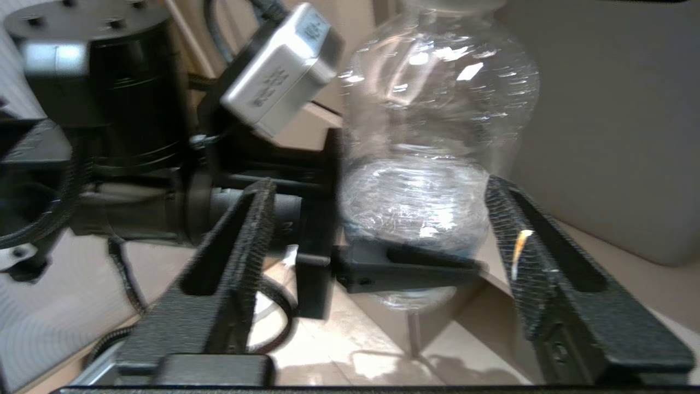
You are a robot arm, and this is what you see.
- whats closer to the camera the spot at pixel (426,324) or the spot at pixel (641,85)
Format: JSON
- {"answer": "spot at pixel (641,85)"}
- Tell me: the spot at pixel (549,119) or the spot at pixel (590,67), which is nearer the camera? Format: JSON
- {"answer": "spot at pixel (590,67)"}
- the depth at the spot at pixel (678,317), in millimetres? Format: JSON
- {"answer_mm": 308}
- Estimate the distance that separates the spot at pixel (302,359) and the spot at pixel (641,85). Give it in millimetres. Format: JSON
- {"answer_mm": 773}
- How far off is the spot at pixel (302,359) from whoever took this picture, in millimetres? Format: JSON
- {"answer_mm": 786}
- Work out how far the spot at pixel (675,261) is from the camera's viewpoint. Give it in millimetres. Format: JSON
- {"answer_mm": 333}
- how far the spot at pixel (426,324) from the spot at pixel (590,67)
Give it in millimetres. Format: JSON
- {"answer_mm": 623}
